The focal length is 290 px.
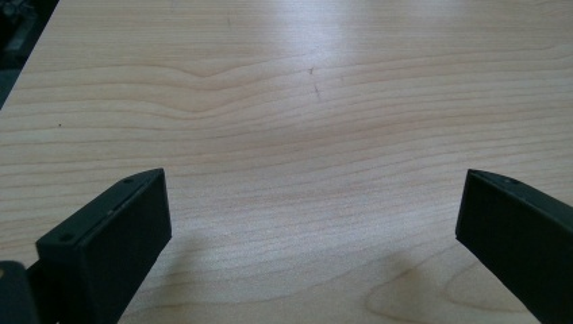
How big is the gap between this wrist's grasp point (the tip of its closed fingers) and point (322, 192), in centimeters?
1.1

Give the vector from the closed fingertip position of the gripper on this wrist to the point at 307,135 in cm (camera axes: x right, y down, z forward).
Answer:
(0.0, -2.0, 2.4)

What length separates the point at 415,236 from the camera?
11.3cm

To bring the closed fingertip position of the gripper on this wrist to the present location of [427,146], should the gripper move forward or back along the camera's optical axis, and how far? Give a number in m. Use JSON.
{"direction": "forward", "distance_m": 0.024}

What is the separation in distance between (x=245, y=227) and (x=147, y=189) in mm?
46

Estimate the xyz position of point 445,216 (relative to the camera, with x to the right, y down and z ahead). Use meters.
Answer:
(0.064, 0.022, 0.118)

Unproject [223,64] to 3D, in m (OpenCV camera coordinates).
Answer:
(-0.035, -0.054, 0.161)

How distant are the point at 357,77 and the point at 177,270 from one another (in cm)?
12.9

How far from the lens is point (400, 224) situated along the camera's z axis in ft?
0.379

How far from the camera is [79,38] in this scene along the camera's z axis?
168 millimetres

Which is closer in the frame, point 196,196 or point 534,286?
point 534,286

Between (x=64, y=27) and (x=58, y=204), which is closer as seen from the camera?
(x=58, y=204)

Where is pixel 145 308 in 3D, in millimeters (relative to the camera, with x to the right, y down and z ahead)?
(-46, 48, 95)

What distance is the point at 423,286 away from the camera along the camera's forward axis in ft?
0.338

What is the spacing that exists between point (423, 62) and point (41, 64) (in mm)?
212

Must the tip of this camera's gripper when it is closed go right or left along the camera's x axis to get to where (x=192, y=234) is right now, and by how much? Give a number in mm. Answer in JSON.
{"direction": "left", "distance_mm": 45}

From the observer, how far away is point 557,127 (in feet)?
0.487

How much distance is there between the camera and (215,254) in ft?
0.347

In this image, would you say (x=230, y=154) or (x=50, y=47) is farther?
(x=50, y=47)

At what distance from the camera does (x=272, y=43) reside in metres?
0.173

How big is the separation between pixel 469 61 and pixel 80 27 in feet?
0.766

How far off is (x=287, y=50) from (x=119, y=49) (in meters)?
0.095

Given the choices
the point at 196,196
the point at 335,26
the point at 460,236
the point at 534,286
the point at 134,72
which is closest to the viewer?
the point at 534,286

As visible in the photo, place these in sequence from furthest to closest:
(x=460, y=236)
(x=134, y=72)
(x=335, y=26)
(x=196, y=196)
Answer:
(x=335, y=26) > (x=134, y=72) > (x=196, y=196) > (x=460, y=236)

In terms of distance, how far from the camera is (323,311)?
9.7 centimetres

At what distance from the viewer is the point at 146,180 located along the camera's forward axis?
7.7cm

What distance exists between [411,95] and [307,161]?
0.237ft
